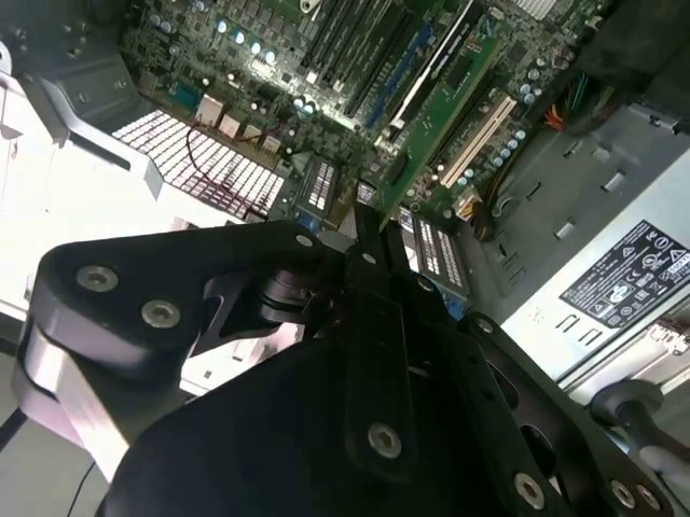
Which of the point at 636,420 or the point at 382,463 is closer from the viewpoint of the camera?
the point at 382,463

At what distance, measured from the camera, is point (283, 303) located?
0.359 feet

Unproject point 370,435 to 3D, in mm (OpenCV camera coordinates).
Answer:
(4, 27, 63)

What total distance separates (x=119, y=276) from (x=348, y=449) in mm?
48

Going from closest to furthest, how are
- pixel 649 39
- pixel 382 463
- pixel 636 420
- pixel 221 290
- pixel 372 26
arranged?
pixel 382 463
pixel 221 290
pixel 649 39
pixel 372 26
pixel 636 420

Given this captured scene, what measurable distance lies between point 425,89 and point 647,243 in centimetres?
16.0

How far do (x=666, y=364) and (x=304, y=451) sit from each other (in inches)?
23.22

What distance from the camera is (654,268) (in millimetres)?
245

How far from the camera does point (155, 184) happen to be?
240 mm

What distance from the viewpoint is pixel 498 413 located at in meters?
0.079

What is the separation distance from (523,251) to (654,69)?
0.411ft

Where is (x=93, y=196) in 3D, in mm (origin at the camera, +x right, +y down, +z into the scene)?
(-257, -62, 436)

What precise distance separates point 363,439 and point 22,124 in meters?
0.261

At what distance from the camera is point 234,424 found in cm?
6.3

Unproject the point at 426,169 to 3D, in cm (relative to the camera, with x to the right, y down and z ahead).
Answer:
(7.3, -7.6, 37.4)

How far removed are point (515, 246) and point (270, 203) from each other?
17.9 centimetres

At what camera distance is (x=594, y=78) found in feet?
0.913

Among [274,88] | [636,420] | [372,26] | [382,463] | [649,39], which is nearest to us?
[382,463]

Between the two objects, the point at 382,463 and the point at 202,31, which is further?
the point at 202,31

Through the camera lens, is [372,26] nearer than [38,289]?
No

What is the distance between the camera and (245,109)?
0.358 m

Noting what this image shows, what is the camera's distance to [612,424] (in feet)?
1.738

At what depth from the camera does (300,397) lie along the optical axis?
72 mm
